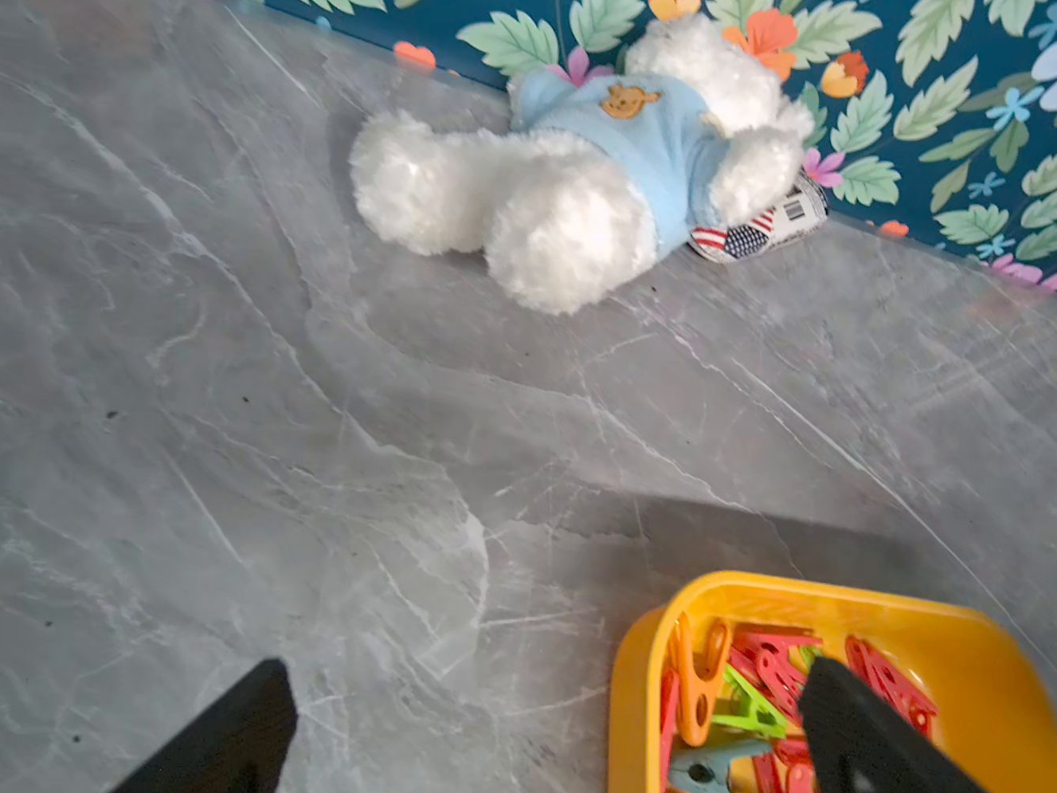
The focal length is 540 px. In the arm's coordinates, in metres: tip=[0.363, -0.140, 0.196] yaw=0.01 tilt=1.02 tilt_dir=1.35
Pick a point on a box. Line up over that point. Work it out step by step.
Box: pixel (634, 696)
Going straight down, the gripper lands at: (417, 695)
Gap right in the picture ≈ 0.087 m
Gap up in the picture ≈ 0.000 m
Picture right, in the arm's axes = (cos(yaw), sin(yaw)) = (cos(0.01), sin(0.01)) = (1.000, 0.010)
Picture up, in the arm's axes = (-sin(yaw), cos(yaw)) = (-0.010, 1.000)
Move = gap right × picture right + gap up × picture up = 0.087 × (1.000, 0.010) + 0.000 × (-0.010, 1.000) = (0.087, 0.001) m
New position = tip + move = (0.363, -0.140) + (0.087, 0.001) = (0.450, -0.139) m
Distance to move = √(0.087² + 0.001²) = 0.087 m
Lined up to begin with (within 0.02 m)? 0.087 ≥ 0.02, so no
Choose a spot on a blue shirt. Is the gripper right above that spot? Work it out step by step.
Blue shirt: pixel (667, 147)
Going straight down, the gripper lands at: (417, 695)
Gap right in the picture ≈ 0.095 m
Gap up in the picture ≈ 0.261 m
Picture right, in the arm's axes = (cos(yaw), sin(yaw)) = (cos(0.01), sin(0.01)) = (1.000, 0.010)
Picture up, in the arm's axes = (-sin(yaw), cos(yaw)) = (-0.010, 1.000)
Move = gap right × picture right + gap up × picture up = 0.095 × (1.000, 0.010) + 0.261 × (-0.010, 1.000) = (0.092, 0.262) m
New position = tip + move = (0.363, -0.140) + (0.092, 0.262) = (0.455, 0.122) m
Distance to move = √(0.092² + 0.262²) = 0.278 m
Lined up (within 0.02 m)? 0.278 ≥ 0.02, so no
